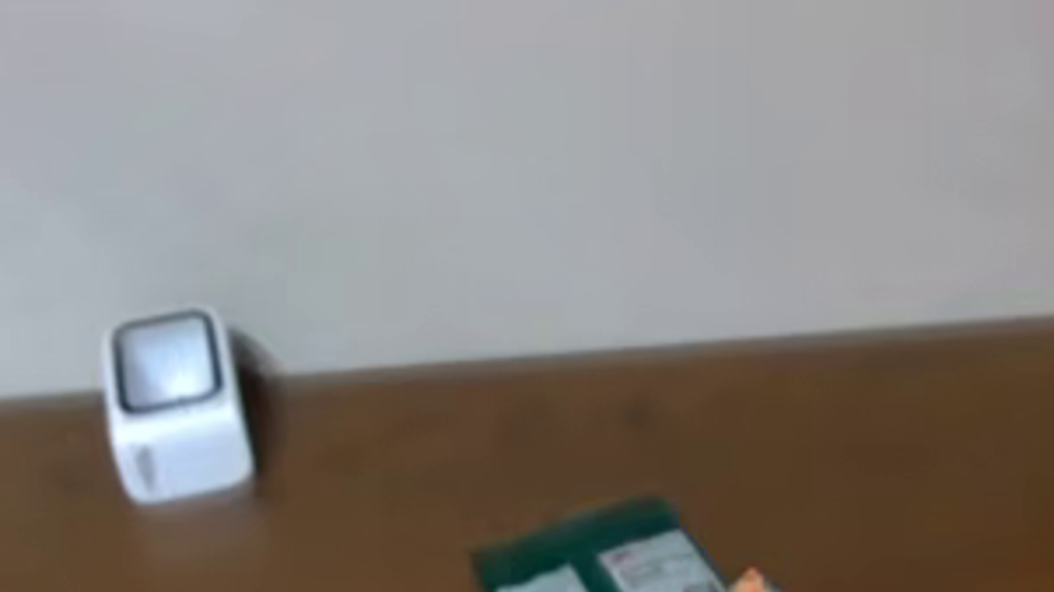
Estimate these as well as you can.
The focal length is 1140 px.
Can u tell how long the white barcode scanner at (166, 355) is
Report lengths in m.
About 0.134 m.
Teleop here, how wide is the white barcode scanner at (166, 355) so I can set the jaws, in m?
I'd put it at 0.089 m.
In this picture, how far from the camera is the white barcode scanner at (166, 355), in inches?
Roughly 31.6 in from the viewpoint.
